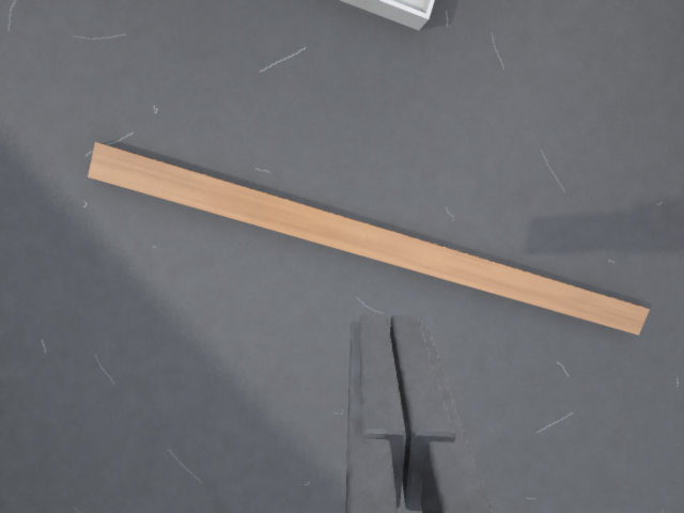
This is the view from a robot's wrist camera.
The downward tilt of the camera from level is 77°.
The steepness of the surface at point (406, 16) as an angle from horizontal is 89°.
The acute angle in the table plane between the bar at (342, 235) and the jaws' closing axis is 16°.
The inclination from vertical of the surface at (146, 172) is 90°.
